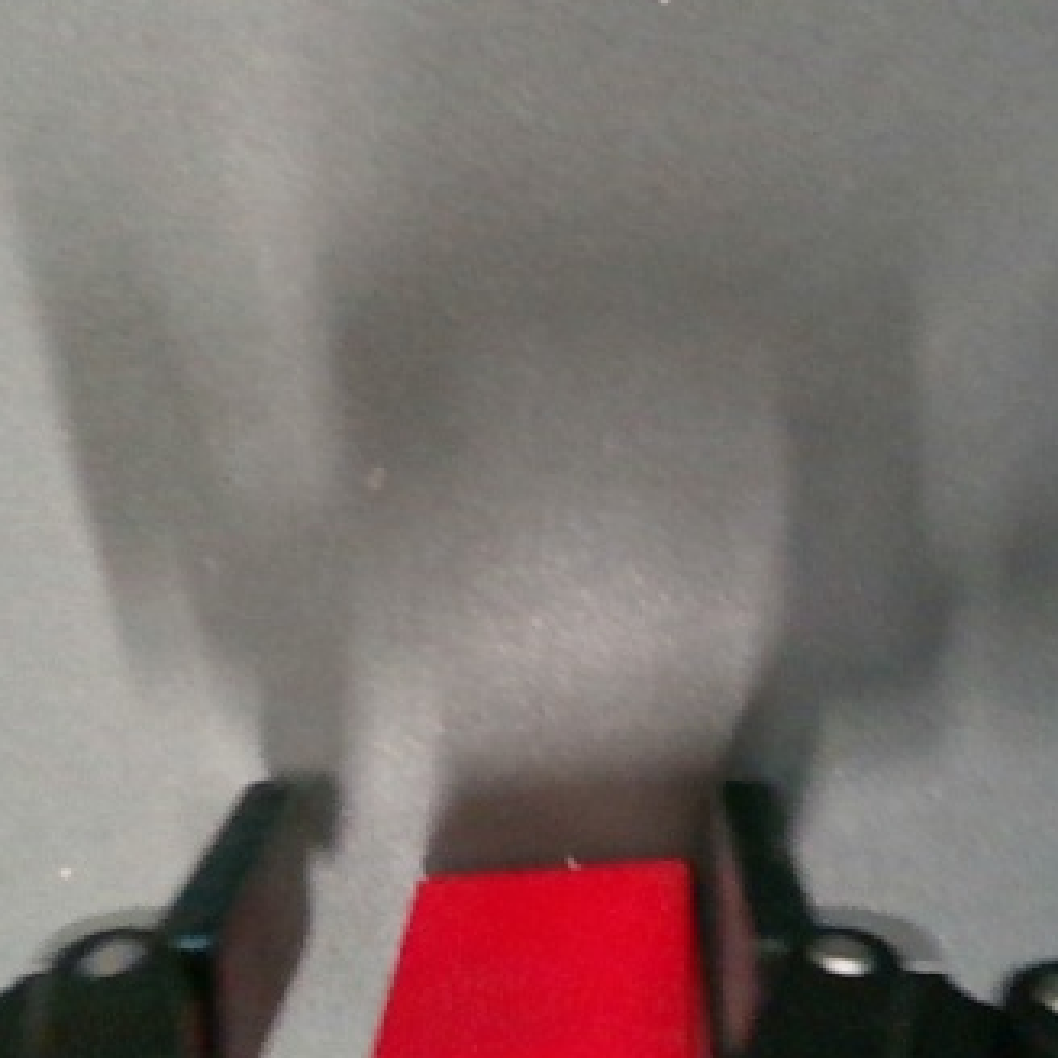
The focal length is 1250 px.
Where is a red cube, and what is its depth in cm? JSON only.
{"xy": [530, 985], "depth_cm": 13.7}
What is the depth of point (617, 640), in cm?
14.7
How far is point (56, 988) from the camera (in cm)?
11.2
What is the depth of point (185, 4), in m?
0.127
